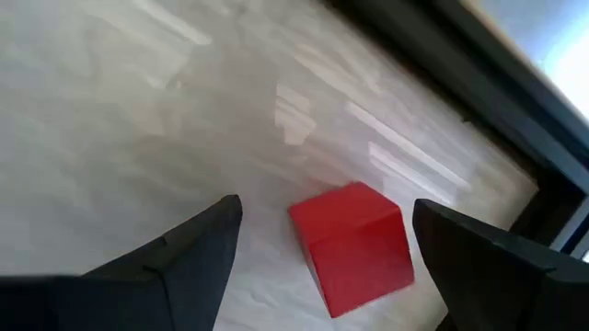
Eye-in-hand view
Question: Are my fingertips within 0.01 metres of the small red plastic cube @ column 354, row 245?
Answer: no

